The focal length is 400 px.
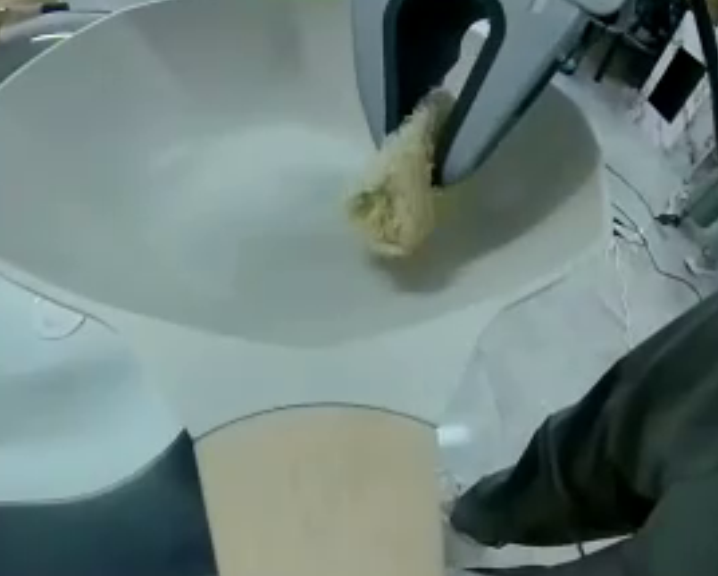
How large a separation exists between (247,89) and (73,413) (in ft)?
0.98

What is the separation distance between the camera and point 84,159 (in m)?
0.21

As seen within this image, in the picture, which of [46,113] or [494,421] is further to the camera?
[494,421]

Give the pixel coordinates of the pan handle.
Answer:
[317, 529]

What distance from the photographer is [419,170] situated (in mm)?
182

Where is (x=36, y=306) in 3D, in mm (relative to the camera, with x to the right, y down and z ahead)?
(-333, 7, 345)

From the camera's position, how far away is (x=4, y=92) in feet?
0.52

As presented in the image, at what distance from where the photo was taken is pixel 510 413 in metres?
1.00

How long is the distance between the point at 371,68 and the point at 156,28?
6.58 inches

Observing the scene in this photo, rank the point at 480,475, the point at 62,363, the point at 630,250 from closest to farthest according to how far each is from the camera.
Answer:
the point at 62,363
the point at 480,475
the point at 630,250

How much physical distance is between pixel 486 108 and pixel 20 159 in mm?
220

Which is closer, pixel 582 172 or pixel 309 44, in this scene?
pixel 582 172

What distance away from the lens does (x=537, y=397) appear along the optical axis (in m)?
1.03

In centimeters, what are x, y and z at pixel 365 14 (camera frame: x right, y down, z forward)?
(0.5, -12.8, 17.8)

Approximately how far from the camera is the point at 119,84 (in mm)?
231

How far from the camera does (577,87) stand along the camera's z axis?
2.41 m

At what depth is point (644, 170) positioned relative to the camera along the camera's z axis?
6.259ft

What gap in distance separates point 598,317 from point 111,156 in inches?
54.73
